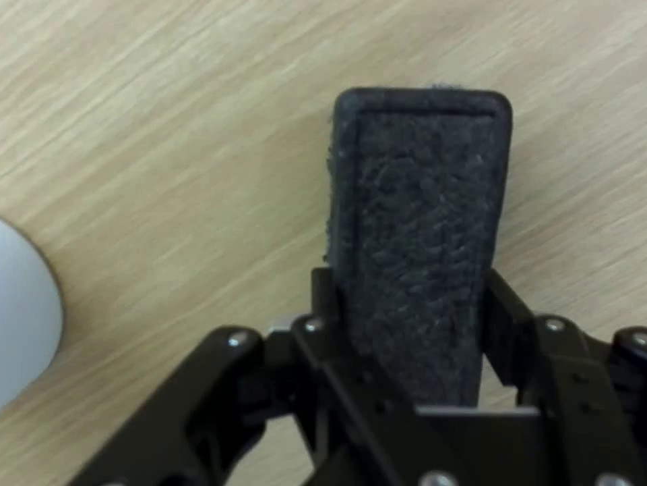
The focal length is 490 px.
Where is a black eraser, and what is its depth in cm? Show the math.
Pixel: (420, 139)
Endpoints: (328, 233), (493, 251)
Apparent size = √((493 - 328)² + (251 - 233)²) = 166 px
Physical size ≈ 4.9 cm
Depth = focal length × physical size / apparent size = 490 × 4.9 / 166 = 14.5 cm
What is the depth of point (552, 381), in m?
0.095
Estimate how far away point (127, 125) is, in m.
0.193
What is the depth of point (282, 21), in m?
0.177
